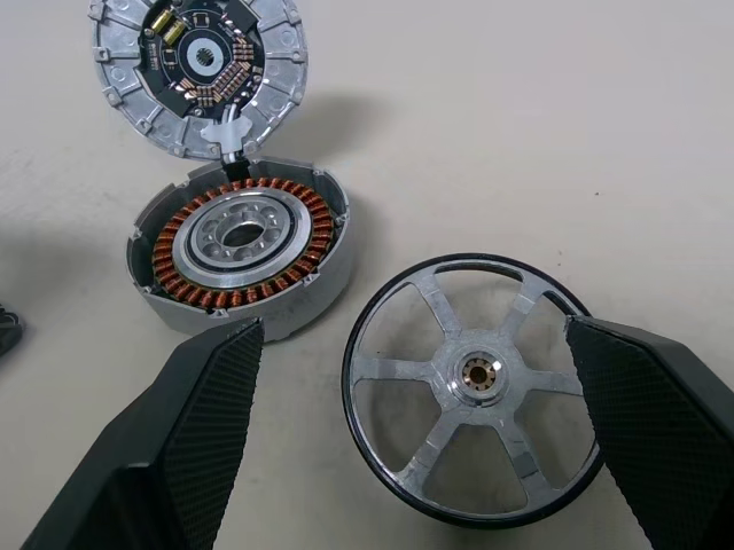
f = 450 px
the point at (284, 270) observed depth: 7.1 in.
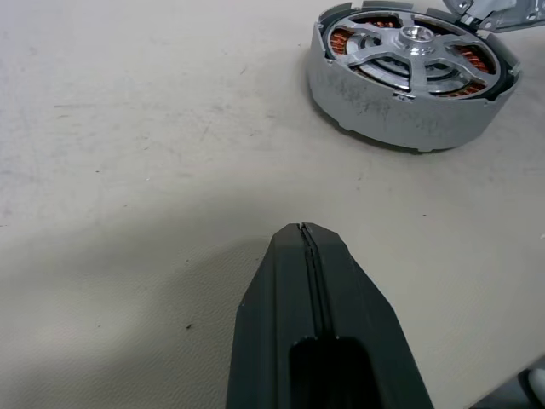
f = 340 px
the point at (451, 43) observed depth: 6.3 in.
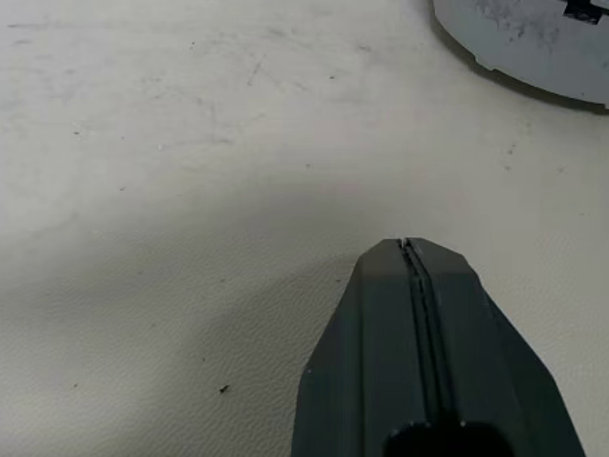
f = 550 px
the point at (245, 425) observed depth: 3.5 in.
